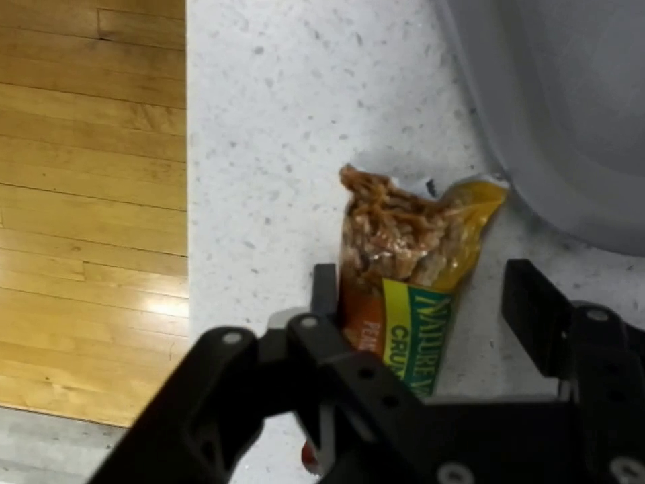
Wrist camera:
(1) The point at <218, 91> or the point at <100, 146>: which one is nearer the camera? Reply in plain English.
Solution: Going with the point at <218, 91>.
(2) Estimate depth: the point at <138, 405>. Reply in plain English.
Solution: That's 139.4 cm.
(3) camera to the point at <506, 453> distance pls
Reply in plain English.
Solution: 8.1 cm, roughly.
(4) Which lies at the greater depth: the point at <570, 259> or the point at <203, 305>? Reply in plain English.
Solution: The point at <203, 305> is further.
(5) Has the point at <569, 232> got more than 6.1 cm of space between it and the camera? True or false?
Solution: true
